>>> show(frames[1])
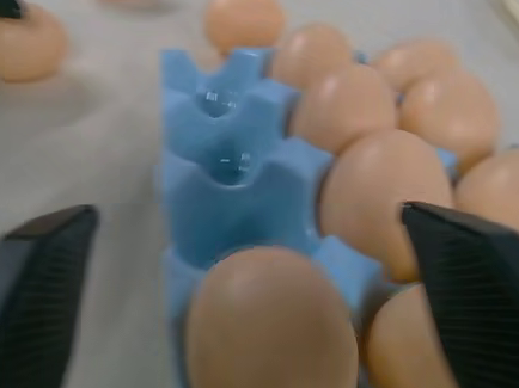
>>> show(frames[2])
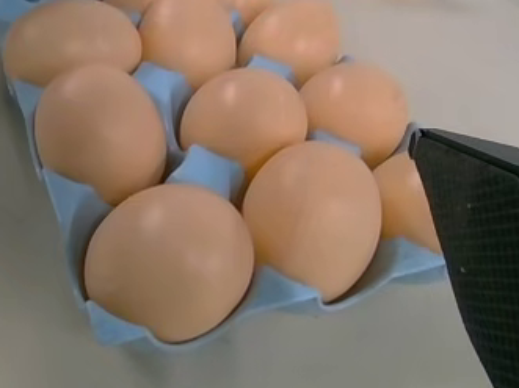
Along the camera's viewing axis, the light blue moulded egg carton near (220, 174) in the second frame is 0.189 m out.
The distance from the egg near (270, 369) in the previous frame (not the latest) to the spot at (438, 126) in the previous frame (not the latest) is 0.130 m.
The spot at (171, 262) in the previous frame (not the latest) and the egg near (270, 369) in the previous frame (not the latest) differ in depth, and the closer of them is the egg near (270, 369) in the previous frame (not the latest).
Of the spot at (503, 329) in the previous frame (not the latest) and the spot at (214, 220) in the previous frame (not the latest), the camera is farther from the spot at (214, 220) in the previous frame (not the latest).
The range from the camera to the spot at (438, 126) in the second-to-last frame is 0.192 m.
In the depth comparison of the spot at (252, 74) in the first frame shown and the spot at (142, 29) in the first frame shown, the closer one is the spot at (252, 74) in the first frame shown.
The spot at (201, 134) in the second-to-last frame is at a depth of 0.192 m.
